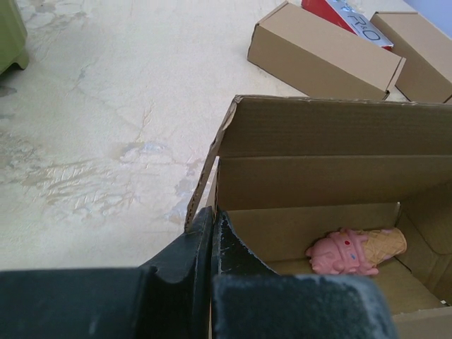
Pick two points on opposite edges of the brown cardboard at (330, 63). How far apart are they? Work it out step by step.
Actual size: about 17.8 cm
Opposite edges: (255, 26), (387, 92)
Size in the image = sqrt((387 - 255)^2 + (92 - 26)^2) = 148 px
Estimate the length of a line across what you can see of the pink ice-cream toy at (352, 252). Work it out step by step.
Actual size: about 7.9 cm
Opposite edges: (306, 253), (405, 251)
Size in the image = sqrt((405 - 306)^2 + (253 - 251)^2) = 99 px
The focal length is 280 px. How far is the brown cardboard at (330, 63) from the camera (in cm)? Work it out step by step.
Distance = focal length * actual size / size in the image = 280 * 17.8 / 148 = 33.7 cm
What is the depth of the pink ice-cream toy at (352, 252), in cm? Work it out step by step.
Distance = focal length * actual size / size in the image = 280 * 7.9 / 99 = 22.3 cm
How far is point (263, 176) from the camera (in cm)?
15.0
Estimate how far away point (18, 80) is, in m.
0.29
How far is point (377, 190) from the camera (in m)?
0.20
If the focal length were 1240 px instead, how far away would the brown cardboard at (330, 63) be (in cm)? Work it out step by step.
Distance = focal length * actual size / size in the image = 1240 * 17.8 / 148 = 149.1 cm
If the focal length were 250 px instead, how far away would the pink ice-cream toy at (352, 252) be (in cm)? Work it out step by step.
Distance = focal length * actual size / size in the image = 250 * 7.9 / 99 = 19.9 cm
